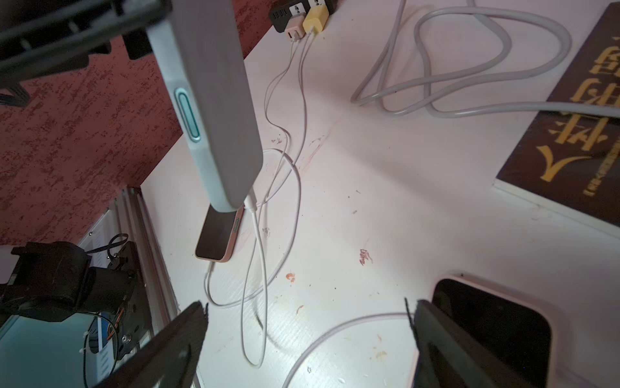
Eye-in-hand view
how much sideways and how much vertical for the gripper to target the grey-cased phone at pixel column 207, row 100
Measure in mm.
left: 44 mm and up: 78 mm
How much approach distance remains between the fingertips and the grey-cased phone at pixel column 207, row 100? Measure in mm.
40 mm
